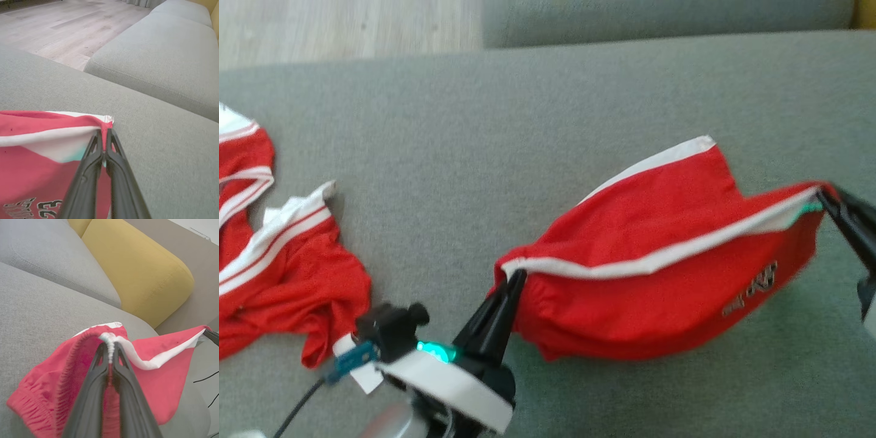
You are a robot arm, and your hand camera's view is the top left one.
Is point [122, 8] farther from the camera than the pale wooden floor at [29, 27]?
Yes

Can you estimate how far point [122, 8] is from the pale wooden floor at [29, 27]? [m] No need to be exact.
~1.81 m

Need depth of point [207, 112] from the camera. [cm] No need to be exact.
52 cm from the camera.

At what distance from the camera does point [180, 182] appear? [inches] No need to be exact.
Close to 10 in.

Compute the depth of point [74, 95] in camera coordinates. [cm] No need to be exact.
The camera is 36 cm from point [74, 95].

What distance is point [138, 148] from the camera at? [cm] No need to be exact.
I'd estimate 29 cm.

